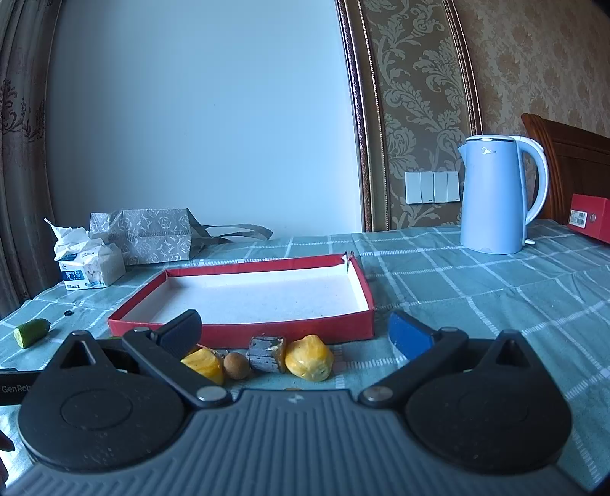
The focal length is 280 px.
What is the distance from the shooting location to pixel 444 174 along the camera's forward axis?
72.4 cm

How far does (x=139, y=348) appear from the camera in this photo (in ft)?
0.243

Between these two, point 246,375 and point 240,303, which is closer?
point 246,375

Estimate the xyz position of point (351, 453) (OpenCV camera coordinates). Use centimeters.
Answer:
(1.0, 3.7, 3.9)

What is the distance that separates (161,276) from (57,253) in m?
0.311

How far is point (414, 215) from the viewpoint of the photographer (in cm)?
76.4

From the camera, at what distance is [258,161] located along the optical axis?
84.1cm

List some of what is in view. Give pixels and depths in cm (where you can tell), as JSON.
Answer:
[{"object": "small red box", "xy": [591, 221]}, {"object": "yellow chunk", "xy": [309, 357], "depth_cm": 22.6}, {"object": "blue kettle", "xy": [496, 195], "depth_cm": 44.2}]

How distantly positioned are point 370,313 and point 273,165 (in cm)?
66.0

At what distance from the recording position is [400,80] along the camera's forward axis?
0.673 metres

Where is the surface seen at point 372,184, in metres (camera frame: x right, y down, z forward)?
(0.213, -0.159, 0.744)

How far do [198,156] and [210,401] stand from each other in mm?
902

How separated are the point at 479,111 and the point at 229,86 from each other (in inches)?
30.88

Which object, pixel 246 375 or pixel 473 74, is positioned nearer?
pixel 246 375

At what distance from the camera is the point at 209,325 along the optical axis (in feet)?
0.906

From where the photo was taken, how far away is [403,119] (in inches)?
27.63

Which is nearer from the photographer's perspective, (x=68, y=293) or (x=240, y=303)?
(x=240, y=303)

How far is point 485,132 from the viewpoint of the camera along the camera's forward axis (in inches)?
27.48
